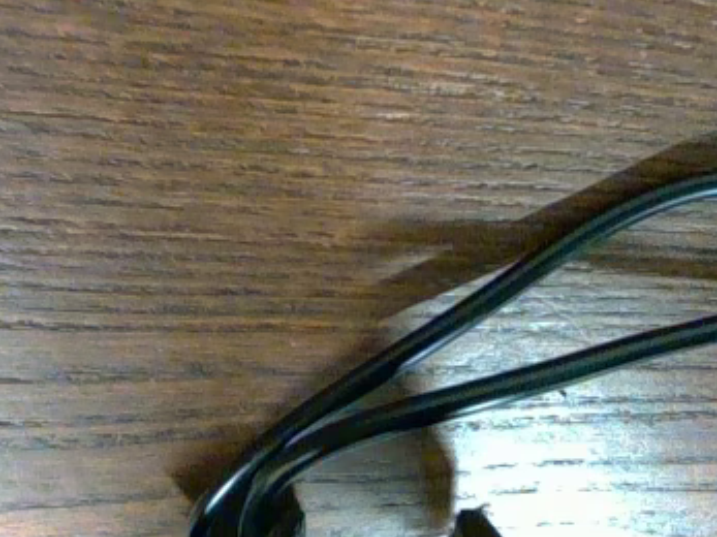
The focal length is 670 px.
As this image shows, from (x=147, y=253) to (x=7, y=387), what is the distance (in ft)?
0.079

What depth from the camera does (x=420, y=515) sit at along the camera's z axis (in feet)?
0.317

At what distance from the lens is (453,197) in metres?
0.079

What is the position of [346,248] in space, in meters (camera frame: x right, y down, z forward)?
(-0.001, -0.002, 0.080)

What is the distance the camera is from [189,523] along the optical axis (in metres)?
0.091

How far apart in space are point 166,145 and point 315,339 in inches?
1.13

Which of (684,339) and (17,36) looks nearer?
(17,36)

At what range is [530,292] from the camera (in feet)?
0.279

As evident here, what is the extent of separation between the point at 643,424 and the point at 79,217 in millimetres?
80

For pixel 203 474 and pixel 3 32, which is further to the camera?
pixel 203 474

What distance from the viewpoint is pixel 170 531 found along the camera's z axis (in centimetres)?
9.2

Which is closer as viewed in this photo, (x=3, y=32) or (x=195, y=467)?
(x=3, y=32)

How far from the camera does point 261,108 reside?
0.238 feet

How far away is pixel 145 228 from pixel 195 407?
2.4cm

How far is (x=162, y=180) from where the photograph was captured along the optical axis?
7.4cm

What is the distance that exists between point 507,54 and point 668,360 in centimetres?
4.9

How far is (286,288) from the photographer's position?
8.1cm

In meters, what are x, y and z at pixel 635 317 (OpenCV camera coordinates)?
(0.037, 0.007, 0.088)

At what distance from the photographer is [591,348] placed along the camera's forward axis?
89 millimetres

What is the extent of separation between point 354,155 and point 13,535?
67mm

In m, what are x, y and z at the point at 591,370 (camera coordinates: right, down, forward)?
(0.032, 0.014, 0.088)
